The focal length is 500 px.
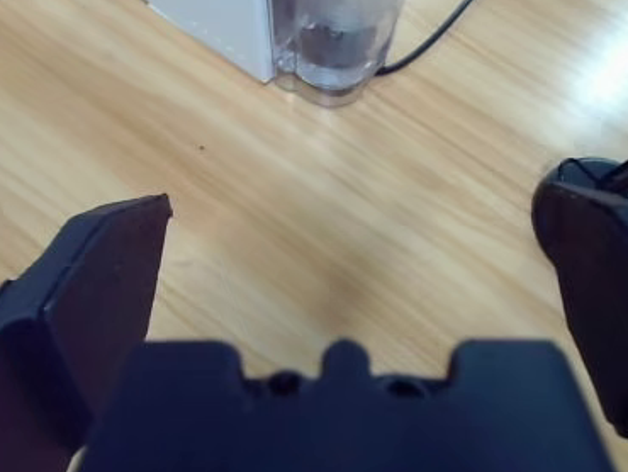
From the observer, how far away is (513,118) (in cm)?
41.0

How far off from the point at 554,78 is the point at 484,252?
17.7 cm

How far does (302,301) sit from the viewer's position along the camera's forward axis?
0.356 m

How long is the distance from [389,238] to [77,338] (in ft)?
0.998

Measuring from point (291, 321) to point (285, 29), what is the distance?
0.200 m

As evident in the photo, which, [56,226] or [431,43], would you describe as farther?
[431,43]

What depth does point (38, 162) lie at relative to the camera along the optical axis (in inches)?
14.99

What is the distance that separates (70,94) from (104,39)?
55 mm

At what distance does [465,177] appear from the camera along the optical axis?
39.1 centimetres

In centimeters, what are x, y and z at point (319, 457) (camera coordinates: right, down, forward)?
(0.1, 2.1, 4.7)

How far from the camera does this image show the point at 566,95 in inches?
16.48

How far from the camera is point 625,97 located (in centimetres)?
42.0

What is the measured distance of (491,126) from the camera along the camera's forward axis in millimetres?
406

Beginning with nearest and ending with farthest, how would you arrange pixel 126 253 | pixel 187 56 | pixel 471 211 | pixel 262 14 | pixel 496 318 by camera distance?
pixel 126 253 < pixel 262 14 < pixel 496 318 < pixel 471 211 < pixel 187 56

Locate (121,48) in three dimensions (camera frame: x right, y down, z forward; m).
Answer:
(-0.156, -0.152, 0.414)

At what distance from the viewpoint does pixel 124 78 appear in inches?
15.97

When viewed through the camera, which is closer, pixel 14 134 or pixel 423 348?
pixel 423 348

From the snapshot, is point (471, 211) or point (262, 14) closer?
point (262, 14)

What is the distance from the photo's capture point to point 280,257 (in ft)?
1.200

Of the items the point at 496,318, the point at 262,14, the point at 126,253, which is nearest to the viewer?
the point at 126,253

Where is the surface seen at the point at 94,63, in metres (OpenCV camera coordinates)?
(-0.175, -0.138, 0.409)

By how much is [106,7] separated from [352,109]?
22.4cm

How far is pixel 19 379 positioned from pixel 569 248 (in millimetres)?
103
